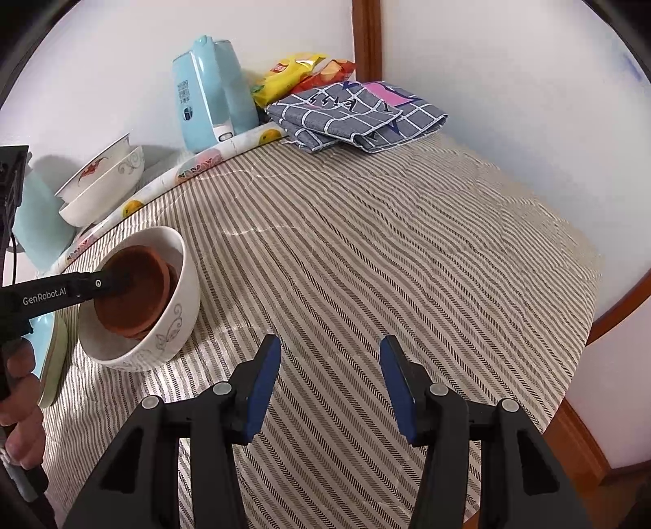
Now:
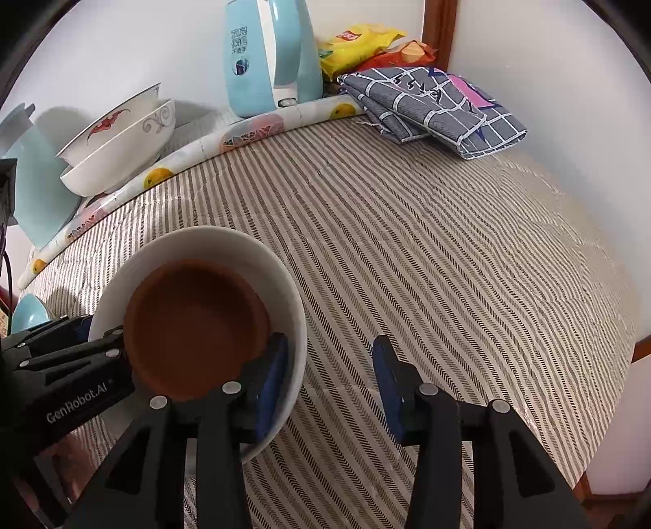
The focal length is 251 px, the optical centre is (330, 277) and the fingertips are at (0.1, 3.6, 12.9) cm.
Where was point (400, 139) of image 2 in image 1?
[311, 149]
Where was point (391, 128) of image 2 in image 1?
[304, 142]
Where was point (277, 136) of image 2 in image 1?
[219, 165]
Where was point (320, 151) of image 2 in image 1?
[248, 172]
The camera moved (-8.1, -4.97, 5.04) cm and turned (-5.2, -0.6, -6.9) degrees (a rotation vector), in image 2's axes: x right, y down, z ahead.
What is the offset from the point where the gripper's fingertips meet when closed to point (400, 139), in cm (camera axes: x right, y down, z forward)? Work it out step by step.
Same point in image 1: (311, 149)
Lens distortion: too large to triangulate
Depth ≈ 25.5 cm
Right of the camera ≈ 8.2 cm
Down from the camera ≈ -16.2 cm
Offset = (right, down, depth) − fingertips = (8.2, -16.2, 25.5) − (0.1, 3.6, 12.9) = (8.1, -19.8, 12.6) cm
Between the fingers? no
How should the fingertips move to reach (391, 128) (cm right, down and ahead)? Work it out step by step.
Same point in image 1: (304, 142)
Lens distortion: too large to triangulate
Depth ≈ 25.6 cm
Right of the camera ≈ 7.3 cm
Down from the camera ≈ -17.8 cm
Offset = (right, down, depth) − fingertips = (7.3, -17.8, 25.6) − (0.1, 3.6, 12.9) = (7.2, -21.4, 12.7) cm
Between the fingers? no
